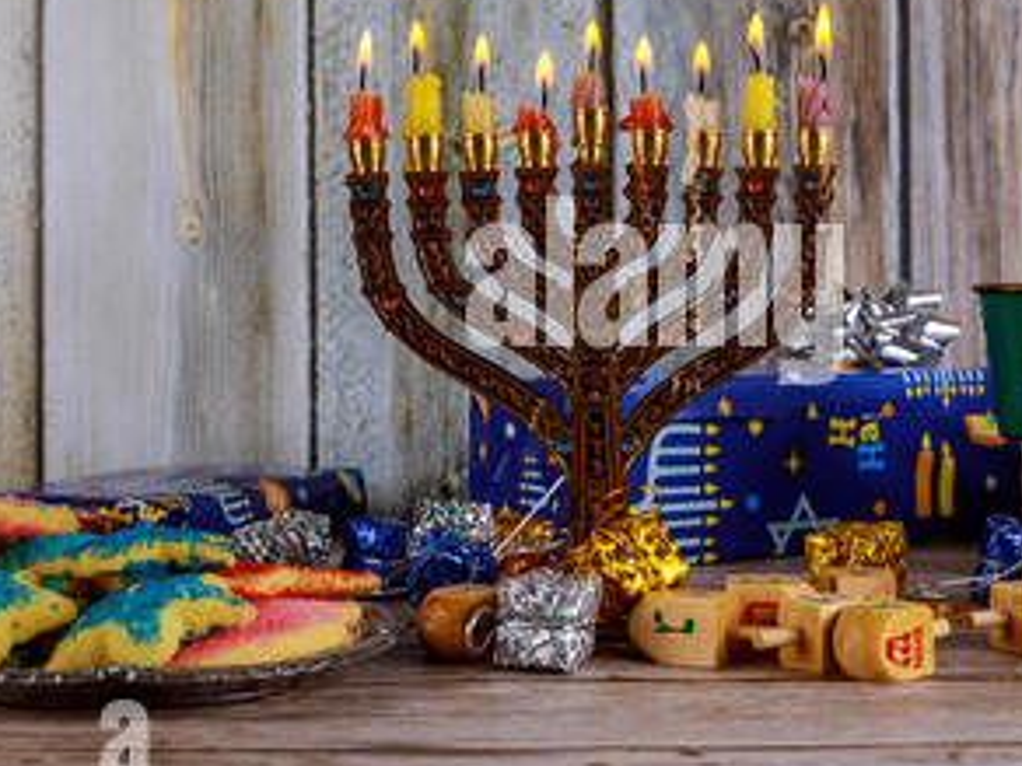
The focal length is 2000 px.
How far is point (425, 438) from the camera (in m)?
1.181
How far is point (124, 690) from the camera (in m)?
0.689
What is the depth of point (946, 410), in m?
1.049
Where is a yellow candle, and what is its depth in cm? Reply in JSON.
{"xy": [421, 92], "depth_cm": 82.6}
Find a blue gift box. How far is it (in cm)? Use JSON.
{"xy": [792, 463], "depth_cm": 100.2}
